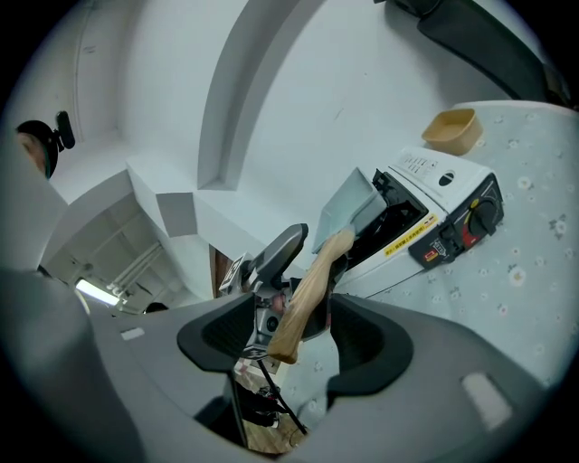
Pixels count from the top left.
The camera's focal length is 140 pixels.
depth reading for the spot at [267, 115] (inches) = 18
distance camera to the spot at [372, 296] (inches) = 8
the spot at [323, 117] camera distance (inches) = 16
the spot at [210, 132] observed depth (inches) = 19
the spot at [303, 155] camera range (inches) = 20
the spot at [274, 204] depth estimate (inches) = 28
